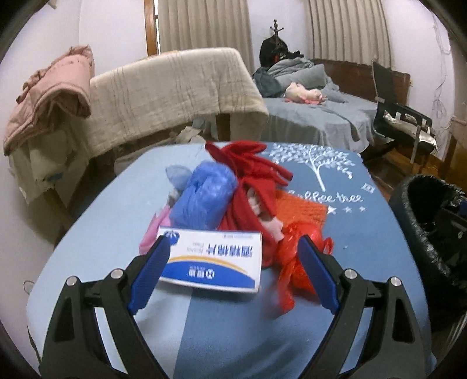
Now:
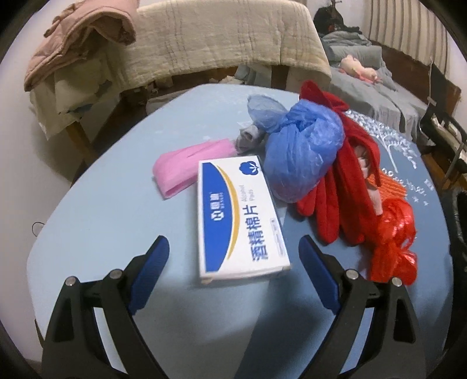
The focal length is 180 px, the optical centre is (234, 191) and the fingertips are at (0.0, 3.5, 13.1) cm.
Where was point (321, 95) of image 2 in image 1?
[220, 152]
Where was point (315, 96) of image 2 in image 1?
[214, 154]
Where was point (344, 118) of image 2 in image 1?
[246, 164]
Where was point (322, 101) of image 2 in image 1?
[220, 157]
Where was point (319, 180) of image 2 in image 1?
[218, 224]
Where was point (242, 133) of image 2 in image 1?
[168, 197]
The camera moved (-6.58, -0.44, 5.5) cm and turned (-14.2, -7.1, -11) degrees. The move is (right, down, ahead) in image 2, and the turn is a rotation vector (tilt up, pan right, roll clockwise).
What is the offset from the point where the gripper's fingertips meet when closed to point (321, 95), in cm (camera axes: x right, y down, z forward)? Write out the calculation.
Match in image 1: (220, 152)
Lens distortion: too large to triangulate
Depth ≈ 15.1 cm
Right of the camera ≈ 9.0 cm
Down from the camera ≈ -10.0 cm
From the fingertips = (right, down, depth) - fingertips = (9.0, -10.0, 15.1) - (0.0, 3.5, 13.1) = (9.0, -13.5, 2.0) cm
Between the fingers? no
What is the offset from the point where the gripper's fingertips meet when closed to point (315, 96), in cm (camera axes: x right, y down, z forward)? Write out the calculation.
Match in image 1: (214, 154)
Lens distortion: too large to triangulate
Depth ≈ 15.6 cm
Right of the camera ≈ 8.5 cm
Down from the camera ≈ -10.0 cm
From the fingertips = (right, down, depth) - fingertips = (8.5, -10.0, 15.6) - (0.0, 3.5, 13.1) = (8.5, -13.5, 2.5) cm
Between the fingers? no
